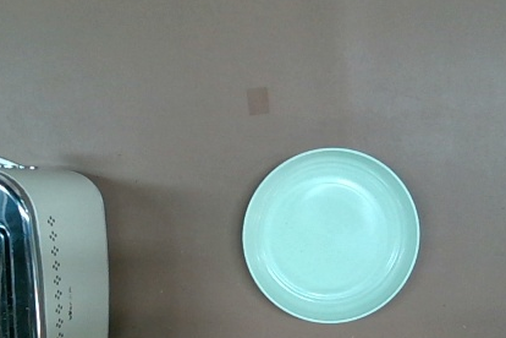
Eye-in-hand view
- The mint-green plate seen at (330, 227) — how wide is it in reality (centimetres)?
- 19.8 cm
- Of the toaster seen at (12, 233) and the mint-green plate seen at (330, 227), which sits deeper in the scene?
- The mint-green plate
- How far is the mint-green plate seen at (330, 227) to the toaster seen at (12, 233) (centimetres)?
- 32.7 cm
